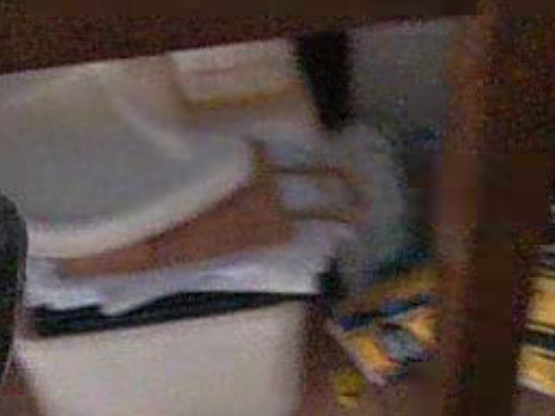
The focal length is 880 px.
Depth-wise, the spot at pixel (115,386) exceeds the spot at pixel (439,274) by 26.1 centimetres.
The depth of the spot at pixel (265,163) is 97.8 centimetres.
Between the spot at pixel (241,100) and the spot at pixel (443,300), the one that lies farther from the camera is the spot at pixel (241,100).
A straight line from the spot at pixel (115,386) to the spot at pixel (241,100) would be 35.2 centimetres long.
